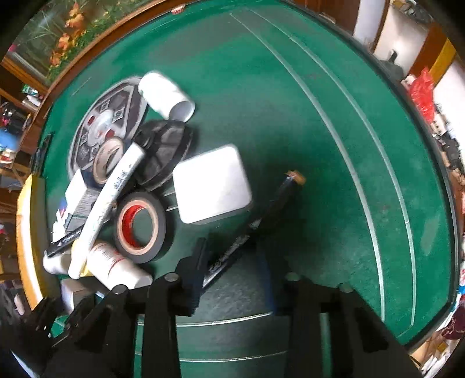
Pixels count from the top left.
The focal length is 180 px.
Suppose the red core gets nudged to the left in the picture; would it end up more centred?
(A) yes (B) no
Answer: (B)
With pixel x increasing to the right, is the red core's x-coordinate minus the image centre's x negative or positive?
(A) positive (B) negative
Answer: (B)
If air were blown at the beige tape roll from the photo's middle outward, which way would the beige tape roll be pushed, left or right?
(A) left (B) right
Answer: (A)
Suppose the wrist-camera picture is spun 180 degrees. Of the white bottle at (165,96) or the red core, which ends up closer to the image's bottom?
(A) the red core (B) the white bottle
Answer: (B)
